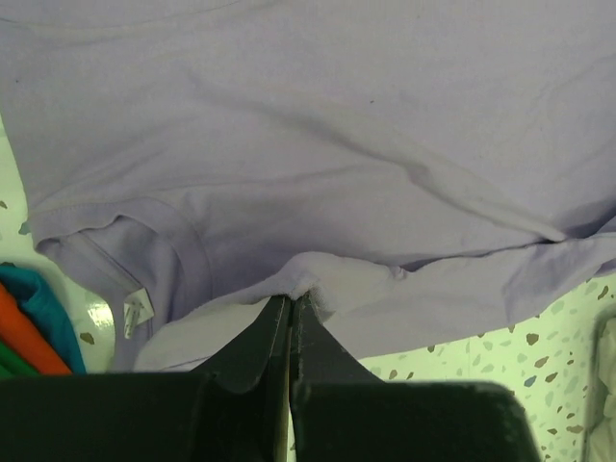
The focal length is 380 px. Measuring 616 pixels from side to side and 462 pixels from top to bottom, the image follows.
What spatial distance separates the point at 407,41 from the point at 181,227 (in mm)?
238

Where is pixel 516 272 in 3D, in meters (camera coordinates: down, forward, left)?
(0.041, 0.394, -0.214)

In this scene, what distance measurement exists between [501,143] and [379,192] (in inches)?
5.24

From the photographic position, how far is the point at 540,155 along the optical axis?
0.370 metres

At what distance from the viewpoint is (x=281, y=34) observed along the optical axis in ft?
0.917

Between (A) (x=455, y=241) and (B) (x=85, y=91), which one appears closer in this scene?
(B) (x=85, y=91)

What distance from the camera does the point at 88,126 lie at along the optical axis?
0.841 feet

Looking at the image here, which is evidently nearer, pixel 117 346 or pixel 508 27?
pixel 117 346

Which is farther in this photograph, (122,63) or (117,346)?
(117,346)

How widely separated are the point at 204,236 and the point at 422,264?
0.201 m

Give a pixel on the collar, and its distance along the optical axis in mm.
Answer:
[183, 260], 294 mm

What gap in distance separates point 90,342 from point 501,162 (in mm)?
391

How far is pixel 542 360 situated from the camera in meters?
0.437

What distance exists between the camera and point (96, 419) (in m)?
0.031

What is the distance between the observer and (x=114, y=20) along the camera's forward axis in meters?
0.248

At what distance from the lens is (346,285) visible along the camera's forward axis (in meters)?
0.331

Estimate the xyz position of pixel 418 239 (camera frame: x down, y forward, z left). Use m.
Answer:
(0.005, 0.351, -0.097)

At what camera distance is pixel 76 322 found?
28.1cm
